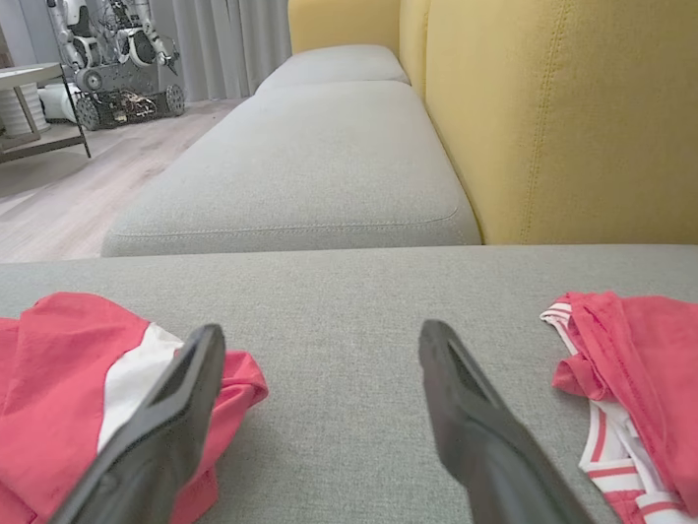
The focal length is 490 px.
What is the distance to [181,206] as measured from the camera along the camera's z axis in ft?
2.347

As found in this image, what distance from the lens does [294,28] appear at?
9.175 ft

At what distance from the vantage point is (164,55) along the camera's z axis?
3.207 metres

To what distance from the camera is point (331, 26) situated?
8.986ft

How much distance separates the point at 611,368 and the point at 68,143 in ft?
8.924

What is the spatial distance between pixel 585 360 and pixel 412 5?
72.28 inches

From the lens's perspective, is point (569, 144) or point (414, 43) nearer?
point (569, 144)

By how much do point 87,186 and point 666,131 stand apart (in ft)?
6.898

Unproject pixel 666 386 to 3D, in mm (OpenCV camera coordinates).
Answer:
(164, 64, 255)

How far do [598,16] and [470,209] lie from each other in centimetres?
28.4

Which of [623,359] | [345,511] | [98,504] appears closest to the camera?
[98,504]

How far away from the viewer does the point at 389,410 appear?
0.287 m

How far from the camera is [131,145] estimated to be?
264.6 cm

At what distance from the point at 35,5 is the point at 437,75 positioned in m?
3.595

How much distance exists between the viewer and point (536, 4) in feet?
1.792

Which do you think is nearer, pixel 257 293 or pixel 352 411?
pixel 352 411

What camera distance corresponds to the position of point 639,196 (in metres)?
0.564

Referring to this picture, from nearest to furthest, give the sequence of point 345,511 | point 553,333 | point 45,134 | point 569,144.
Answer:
point 345,511 < point 553,333 < point 569,144 < point 45,134

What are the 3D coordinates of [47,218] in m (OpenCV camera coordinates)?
(-1.104, -0.163, 1.715)

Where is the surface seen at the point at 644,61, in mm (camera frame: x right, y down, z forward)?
(288, -195, 504)

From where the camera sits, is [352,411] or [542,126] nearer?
[352,411]

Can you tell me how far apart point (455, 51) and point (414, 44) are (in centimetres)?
82.5

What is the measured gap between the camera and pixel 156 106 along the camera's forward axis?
3209mm
